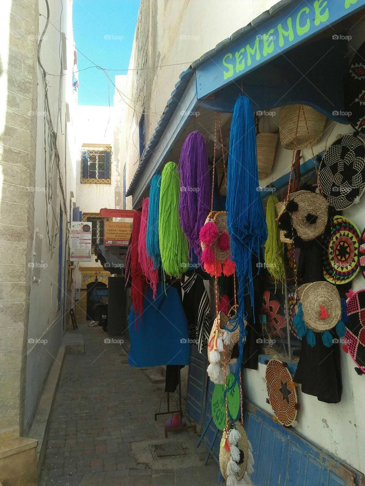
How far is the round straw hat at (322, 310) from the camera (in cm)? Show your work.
Opposite edges: (319, 281), (319, 332)
Actual size ~ 31.7 cm
Size in pixels = 332 - 281 = 51 px
Focal length ~ 360 px
Depth = focal length * actual size / size in pixels = 360 * 31.7 / 51 = 223.8 cm
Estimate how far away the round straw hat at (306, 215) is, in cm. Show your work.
Opposite edges: (308, 190), (308, 241)
Actual size ~ 33.3 cm
Size in pixels = 241 - 190 = 51 px
Depth = focal length * actual size / size in pixels = 360 * 33.3 / 51 = 235.1 cm
